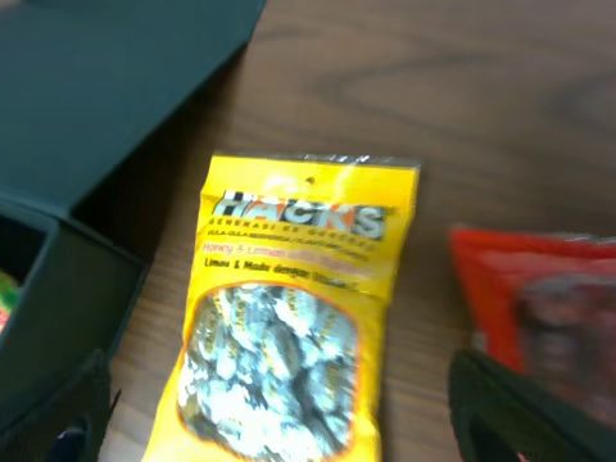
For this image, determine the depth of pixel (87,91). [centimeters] about 21.6 centimeters
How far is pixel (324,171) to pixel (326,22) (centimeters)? about 12.3 centimeters
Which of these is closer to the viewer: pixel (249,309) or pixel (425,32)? pixel (249,309)
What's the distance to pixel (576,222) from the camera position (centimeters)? about 22.6 centimeters
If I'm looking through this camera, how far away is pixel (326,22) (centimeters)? about 28.1 centimeters
